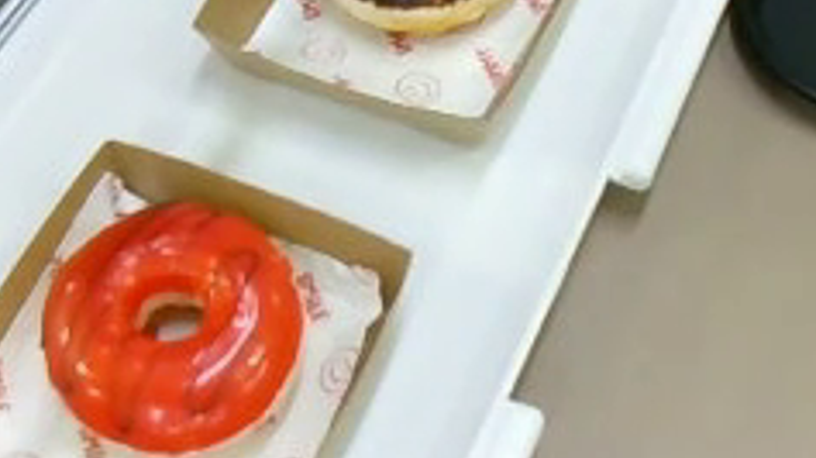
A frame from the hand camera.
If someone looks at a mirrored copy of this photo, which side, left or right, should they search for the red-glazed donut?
right
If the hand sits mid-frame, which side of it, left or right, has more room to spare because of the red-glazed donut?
right
